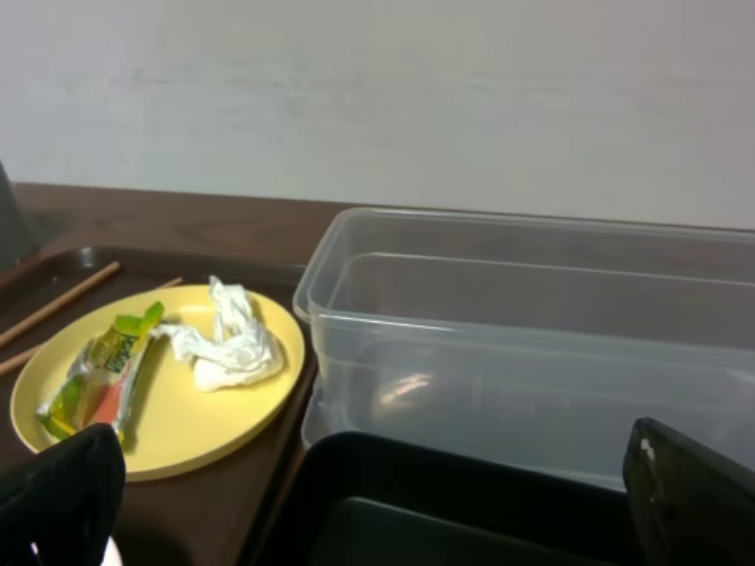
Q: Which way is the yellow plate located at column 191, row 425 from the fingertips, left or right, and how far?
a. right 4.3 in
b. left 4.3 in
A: b
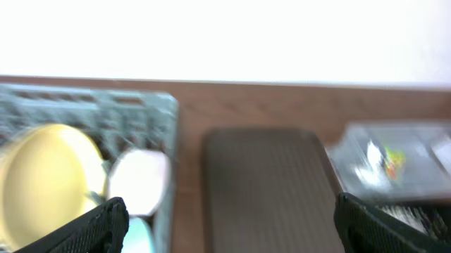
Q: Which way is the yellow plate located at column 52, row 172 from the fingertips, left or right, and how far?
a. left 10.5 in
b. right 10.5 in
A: a
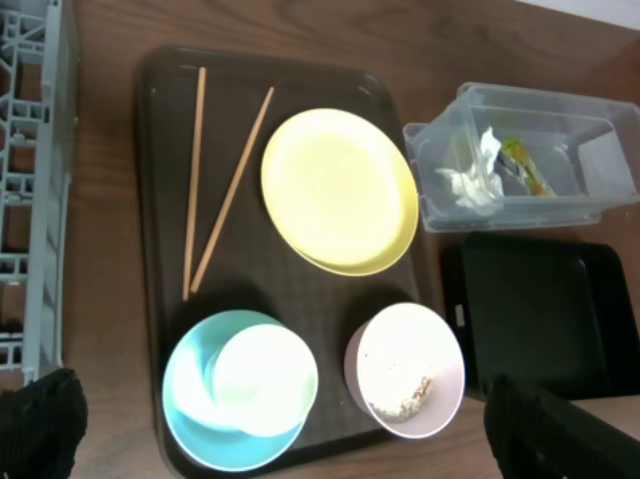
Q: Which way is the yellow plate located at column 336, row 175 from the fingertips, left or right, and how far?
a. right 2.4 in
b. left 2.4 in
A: a
